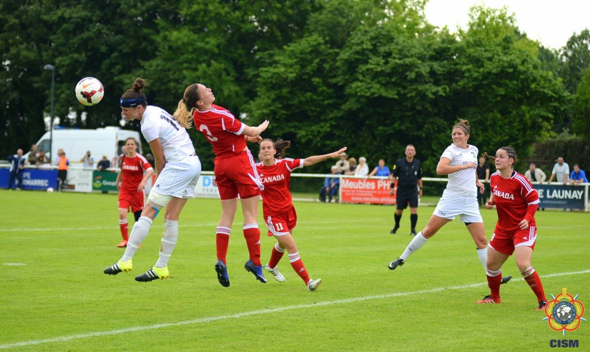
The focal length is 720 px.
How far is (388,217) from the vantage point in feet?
75.6

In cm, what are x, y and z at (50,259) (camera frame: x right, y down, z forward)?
(-391, 134, 1152)

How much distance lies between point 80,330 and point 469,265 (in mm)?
6930

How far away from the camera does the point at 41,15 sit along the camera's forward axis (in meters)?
50.3

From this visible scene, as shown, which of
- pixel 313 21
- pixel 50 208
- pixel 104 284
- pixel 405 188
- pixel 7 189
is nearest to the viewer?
pixel 104 284

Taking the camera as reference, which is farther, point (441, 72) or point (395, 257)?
point (441, 72)

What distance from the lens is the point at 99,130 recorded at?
137 ft

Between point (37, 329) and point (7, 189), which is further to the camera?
point (7, 189)

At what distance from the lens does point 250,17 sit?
4784 cm

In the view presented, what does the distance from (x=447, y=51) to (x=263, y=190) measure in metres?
35.1

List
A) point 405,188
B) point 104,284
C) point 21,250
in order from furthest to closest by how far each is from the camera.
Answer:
point 405,188
point 21,250
point 104,284

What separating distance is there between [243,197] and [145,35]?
43.2 m

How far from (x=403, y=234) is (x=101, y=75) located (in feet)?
122

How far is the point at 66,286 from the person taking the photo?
9000mm

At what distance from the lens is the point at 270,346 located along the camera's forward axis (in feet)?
19.8

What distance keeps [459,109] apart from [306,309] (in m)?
36.4

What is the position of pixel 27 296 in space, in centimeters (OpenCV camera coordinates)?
(-303, 137, 818)

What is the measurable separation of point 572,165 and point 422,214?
31.2 meters

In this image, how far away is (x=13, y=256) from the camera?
464 inches

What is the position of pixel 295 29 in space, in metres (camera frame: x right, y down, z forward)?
(0.04, -9.97, 48.88)

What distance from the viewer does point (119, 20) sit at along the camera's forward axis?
4991cm

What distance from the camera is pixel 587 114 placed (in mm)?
45906

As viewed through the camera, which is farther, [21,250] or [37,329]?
[21,250]
